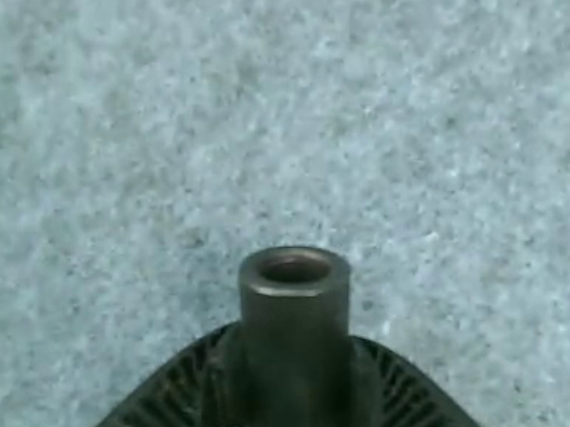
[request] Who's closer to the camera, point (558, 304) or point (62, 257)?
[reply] That's point (558, 304).
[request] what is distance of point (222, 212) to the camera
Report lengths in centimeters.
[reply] It's about 14.7 centimetres away.
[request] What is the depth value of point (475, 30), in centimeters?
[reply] That's 13.6 centimetres.
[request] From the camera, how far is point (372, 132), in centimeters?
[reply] Looks like 14.0 centimetres.
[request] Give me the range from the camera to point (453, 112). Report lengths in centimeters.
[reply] 13.7 centimetres or so.
